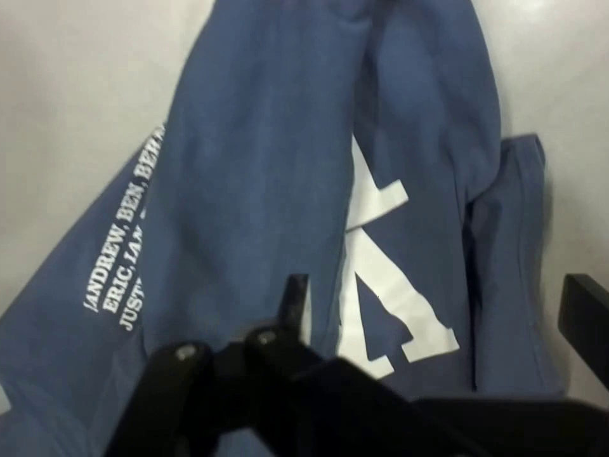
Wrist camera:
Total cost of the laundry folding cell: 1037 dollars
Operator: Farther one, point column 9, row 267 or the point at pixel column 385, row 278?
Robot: Looks like point column 9, row 267.
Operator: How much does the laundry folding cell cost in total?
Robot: 1037 dollars
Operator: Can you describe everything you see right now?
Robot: A crumpled blue piece of clothing lies on a plain, pale surface. It has big white lettering partly hidden by a fold, and smaller white names printed to one side. Dark gripper parts reach in from the bottom and right edges of the view.
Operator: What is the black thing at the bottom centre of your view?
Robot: It looks like part of your own gripper.
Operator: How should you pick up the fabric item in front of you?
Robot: Pinch a raised fold gently and lift slowly so the cloth doesn't snag or slip.
